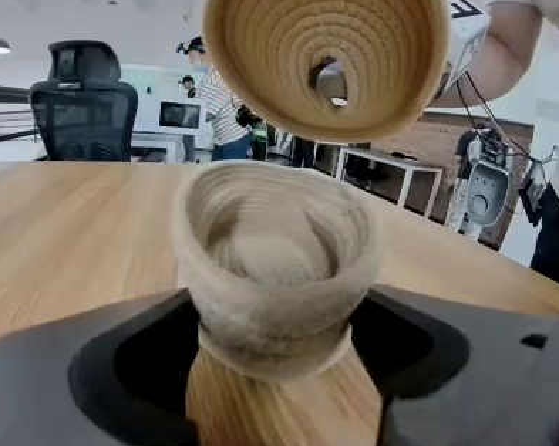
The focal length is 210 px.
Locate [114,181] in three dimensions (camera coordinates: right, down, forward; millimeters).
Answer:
(-316, -70, 344)

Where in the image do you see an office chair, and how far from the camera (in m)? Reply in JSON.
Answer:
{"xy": [86, 102], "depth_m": 0.556}

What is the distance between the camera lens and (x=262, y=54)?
0.116 metres

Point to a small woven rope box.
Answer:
(272, 267)

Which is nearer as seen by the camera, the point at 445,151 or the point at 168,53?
the point at 445,151

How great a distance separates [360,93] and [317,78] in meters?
0.032

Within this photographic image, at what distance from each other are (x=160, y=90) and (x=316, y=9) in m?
6.481

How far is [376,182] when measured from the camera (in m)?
3.207

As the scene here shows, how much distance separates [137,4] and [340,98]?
20.061ft

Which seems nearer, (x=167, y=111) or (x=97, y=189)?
(x=97, y=189)

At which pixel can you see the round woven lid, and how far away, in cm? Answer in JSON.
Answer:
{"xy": [326, 26], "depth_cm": 9.2}

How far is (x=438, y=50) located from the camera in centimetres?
8.0

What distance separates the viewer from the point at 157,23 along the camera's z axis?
3.253 metres

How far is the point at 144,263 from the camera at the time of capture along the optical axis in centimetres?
17.2

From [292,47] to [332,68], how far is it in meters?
0.031

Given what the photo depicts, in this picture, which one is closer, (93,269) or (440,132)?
(93,269)

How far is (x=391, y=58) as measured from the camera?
10.0 centimetres

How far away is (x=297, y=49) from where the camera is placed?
0.110m

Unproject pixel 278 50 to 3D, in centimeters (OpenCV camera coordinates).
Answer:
(0.0, -11.2, 11.2)

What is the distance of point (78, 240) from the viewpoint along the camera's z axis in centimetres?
17.3
